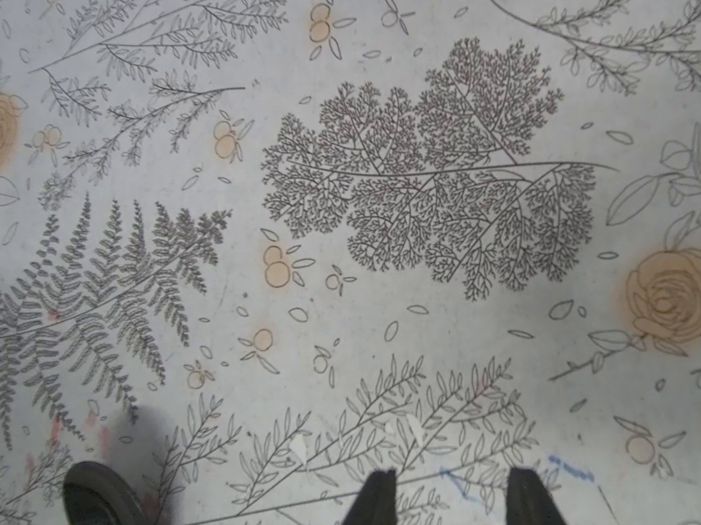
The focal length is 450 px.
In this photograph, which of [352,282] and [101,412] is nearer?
[352,282]

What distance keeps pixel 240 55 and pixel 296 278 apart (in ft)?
0.317

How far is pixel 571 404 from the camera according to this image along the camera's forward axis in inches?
5.07

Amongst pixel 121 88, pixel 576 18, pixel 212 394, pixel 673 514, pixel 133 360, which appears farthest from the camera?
pixel 121 88

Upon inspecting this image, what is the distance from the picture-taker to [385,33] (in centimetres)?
17.3

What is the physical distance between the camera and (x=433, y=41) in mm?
163

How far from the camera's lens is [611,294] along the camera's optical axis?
0.126 metres

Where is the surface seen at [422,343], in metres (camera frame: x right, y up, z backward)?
(0.026, -0.026, -0.154)

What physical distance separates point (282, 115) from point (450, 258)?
0.301 ft

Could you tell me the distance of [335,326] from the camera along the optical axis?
0.171 meters

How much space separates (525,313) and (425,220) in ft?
0.154

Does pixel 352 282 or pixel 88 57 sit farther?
pixel 88 57

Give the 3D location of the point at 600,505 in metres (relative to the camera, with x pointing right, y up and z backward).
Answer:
(0.074, -0.068, -0.122)

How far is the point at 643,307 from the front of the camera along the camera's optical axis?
0.121m

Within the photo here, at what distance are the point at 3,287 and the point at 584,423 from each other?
0.268m

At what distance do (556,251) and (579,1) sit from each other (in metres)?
0.083

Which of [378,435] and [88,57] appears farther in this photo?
[88,57]

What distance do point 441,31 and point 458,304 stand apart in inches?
3.78

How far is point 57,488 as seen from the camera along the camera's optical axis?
0.738 ft

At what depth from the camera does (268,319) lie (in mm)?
185

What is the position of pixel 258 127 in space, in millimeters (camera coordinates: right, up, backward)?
(-36, 53, -197)

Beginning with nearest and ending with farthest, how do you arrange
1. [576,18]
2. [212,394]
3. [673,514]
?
[673,514] → [576,18] → [212,394]

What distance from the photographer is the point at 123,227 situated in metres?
0.225
